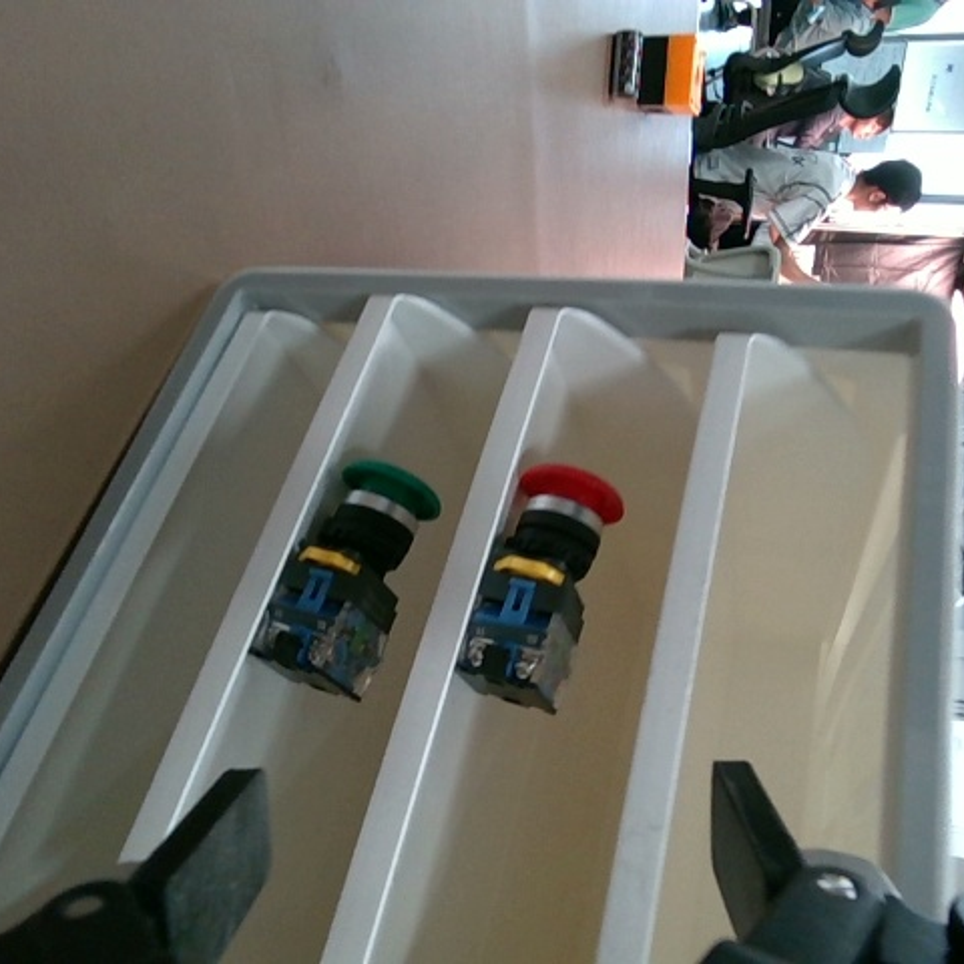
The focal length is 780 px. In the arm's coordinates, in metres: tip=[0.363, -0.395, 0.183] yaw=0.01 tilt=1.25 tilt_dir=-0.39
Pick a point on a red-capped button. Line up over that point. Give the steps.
Red-capped button: at (537, 595)
Where the gripper would land: left of the image
Offset right in the image ≈ 0.083 m
Offset up in the image ≈ -0.010 m
Image right, in the arm's axes = (cos(yaw), sin(yaw)) = (cos(0.01), sin(0.01)) = (1.000, 0.010)
Image up, in the arm's axes = (-sin(yaw), cos(yaw)) = (-0.010, 1.000)
Move = offset right × image right + offset up × image up = 0.083 × (1.000, 0.010) + (-0.010) × (-0.010, 1.000) = (0.083, -0.009) m
New position = tip + move = (0.363, -0.395) + (0.083, -0.009) = (0.446, -0.404) m
Distance to move = √(0.083² + (-0.009)²) = 0.083 m
Already lined up (within 0.02 m)? 0.083 ≥ 0.02, so no
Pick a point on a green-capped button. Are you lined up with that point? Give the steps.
Green-capped button: at (352, 603)
Where the gripper would land: left of the image
Offset right in the image ≈ 0.066 m
Offset up in the image ≈ -0.015 m
Image right, in the arm's axes = (cos(yaw), sin(yaw)) = (cos(0.01), sin(0.01)) = (1.000, 0.010)
Image up, in the arm's axes = (-sin(yaw), cos(yaw)) = (-0.010, 1.000)
Move = offset right × image right + offset up × image up = 0.066 × (1.000, 0.010) + (-0.015) × (-0.010, 1.000) = (0.066, -0.014) m
New position = tip + move = (0.363, -0.395) + (0.066, -0.014) = (0.429, -0.409) m
Distance to move = √(0.066² + (-0.014)²) = 0.067 m
Lined up (within 0.02 m)? 0.067 ≥ 0.02, so no
